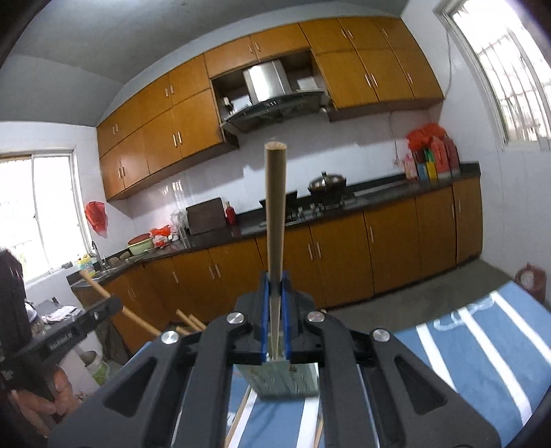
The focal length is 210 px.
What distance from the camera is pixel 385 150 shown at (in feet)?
5.558

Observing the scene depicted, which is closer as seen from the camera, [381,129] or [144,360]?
[144,360]

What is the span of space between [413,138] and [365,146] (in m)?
0.499

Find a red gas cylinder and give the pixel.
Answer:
(531, 278)

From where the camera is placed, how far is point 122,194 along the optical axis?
1.912 metres

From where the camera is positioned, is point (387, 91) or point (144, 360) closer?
point (144, 360)

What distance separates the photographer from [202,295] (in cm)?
162.3

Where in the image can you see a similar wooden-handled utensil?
[275,206]

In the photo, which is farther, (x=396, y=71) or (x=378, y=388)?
(x=396, y=71)

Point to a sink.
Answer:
[102,272]

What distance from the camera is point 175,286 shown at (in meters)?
1.649

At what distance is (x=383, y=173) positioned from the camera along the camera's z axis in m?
1.740

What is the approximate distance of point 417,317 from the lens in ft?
3.470

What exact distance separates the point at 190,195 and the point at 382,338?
88.08 inches

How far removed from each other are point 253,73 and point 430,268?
2134 mm

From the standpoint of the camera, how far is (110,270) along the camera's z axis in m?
1.459

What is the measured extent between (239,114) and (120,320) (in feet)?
6.130

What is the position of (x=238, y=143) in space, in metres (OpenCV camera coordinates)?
(-0.337, -0.767, 1.880)

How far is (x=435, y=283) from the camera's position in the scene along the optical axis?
4.164ft

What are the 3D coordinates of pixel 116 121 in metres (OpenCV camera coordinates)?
(-1.733, -1.132, 1.638)
